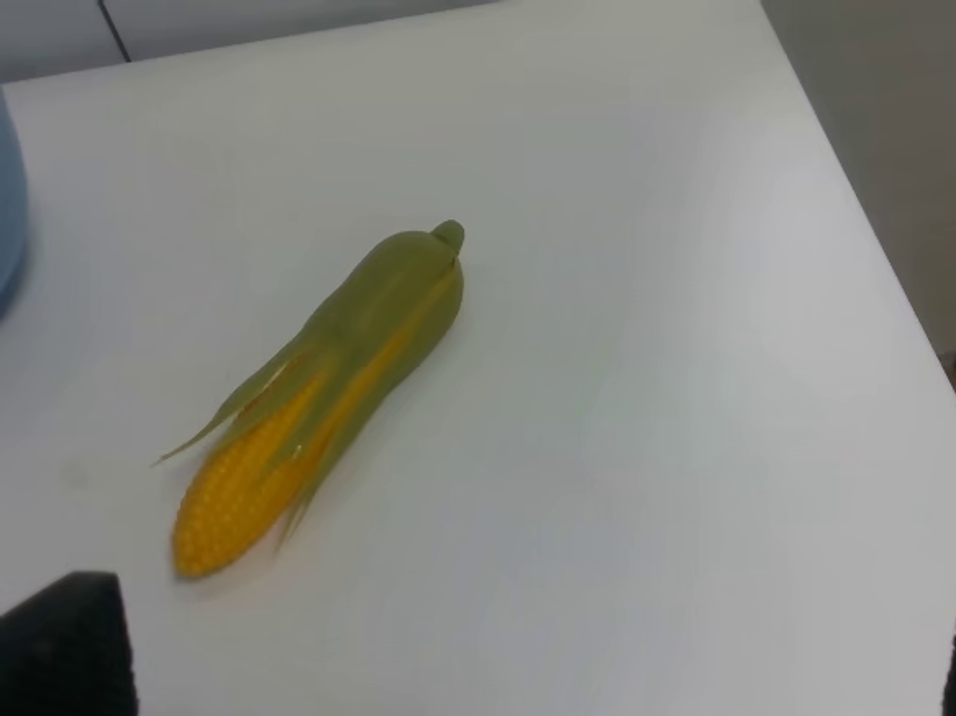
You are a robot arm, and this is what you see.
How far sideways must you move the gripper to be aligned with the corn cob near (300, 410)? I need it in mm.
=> 86 mm left.
